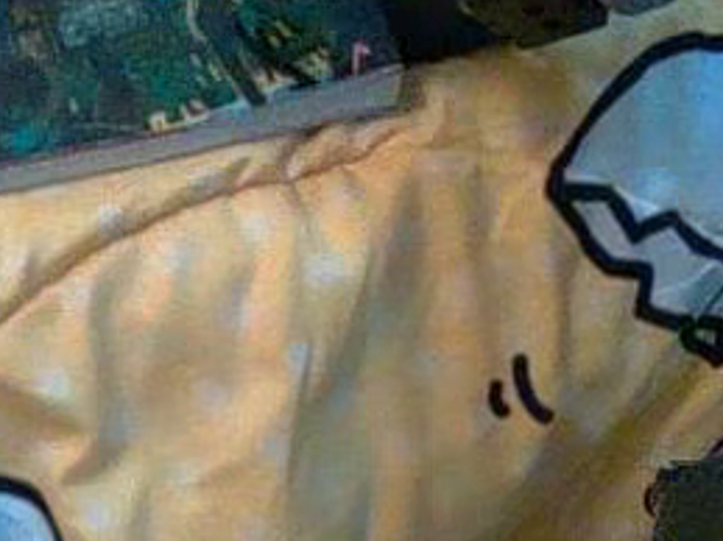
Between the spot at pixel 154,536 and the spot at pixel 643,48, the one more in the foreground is the spot at pixel 154,536.
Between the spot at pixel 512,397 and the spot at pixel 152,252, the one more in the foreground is the spot at pixel 152,252.
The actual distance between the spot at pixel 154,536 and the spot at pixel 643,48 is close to 221 mm.
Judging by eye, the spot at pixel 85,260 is 335 mm from the camera.
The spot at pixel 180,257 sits 341 mm from the camera.
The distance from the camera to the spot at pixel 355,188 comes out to 363 mm.
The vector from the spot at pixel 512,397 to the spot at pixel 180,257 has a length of 124 mm.
